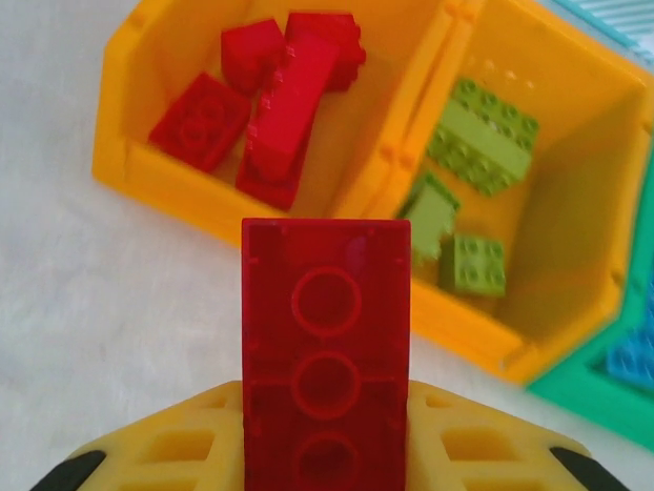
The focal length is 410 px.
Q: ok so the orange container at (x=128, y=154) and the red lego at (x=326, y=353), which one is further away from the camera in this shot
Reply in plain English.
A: Of the two, the orange container at (x=128, y=154) and the red lego at (x=326, y=353), the farther is the orange container.
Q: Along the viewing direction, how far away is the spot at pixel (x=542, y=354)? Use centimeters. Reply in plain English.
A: The estimated depth of the spot at pixel (x=542, y=354) from the camera is 20.4 centimeters.
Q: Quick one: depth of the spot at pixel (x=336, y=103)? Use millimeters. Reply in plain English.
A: The spot at pixel (x=336, y=103) has a depth from the camera of 260 millimeters.
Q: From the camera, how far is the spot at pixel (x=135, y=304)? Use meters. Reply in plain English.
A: The spot at pixel (x=135, y=304) appears at a camera distance of 0.211 meters.
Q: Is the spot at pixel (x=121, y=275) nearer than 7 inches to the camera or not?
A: No.
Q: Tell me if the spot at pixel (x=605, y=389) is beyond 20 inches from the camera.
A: No.
